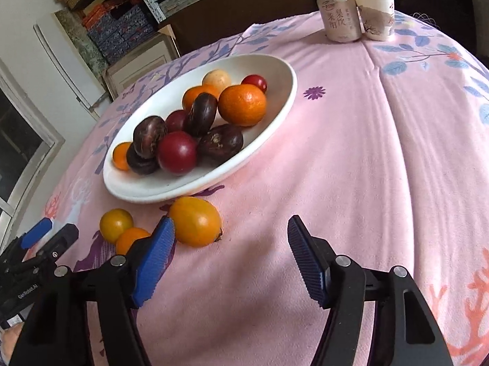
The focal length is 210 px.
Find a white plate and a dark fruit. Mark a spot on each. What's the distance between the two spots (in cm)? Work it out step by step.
White plate: at (279, 76), depth ~ 22.3 cm
Dark fruit: at (151, 130), depth ~ 18.2 cm
Offset in the image plane ~ 14.5 cm
Depth offset = 22.3 - 18.2 = 4.1 cm
Total distance = sqrt(offset in the image plane**2 + depth offset**2) = sqrt(14.5**2 + 4.1**2) = 15.1 cm
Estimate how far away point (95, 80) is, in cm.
122.5
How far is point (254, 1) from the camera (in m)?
0.818
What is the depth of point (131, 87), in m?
0.608
